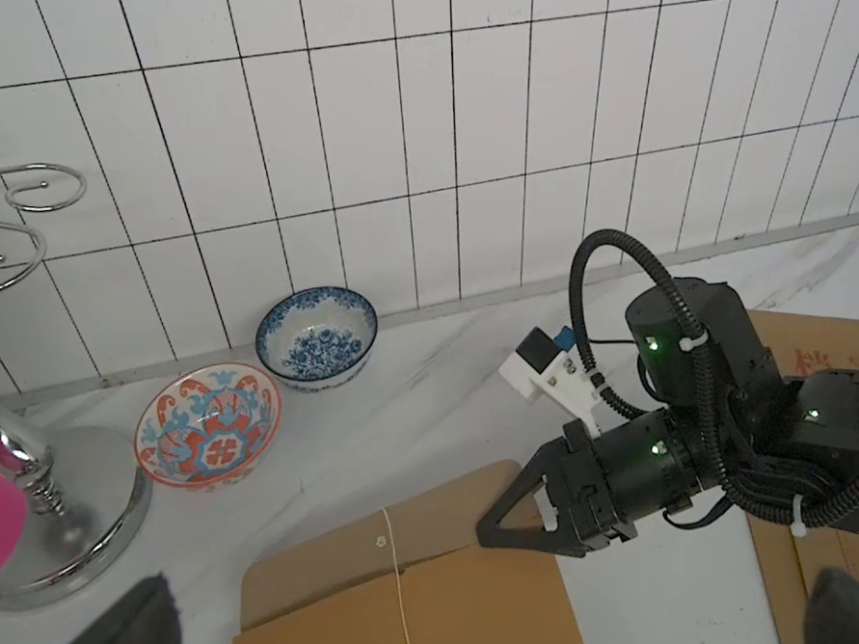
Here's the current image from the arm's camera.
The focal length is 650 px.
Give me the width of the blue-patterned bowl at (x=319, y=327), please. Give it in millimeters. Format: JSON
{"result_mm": 121}

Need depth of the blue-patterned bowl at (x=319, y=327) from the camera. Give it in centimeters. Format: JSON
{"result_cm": 69.5}

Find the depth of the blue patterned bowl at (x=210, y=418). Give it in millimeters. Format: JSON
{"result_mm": 678}

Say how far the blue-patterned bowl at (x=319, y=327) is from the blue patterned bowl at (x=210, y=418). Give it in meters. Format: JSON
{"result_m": 0.142}

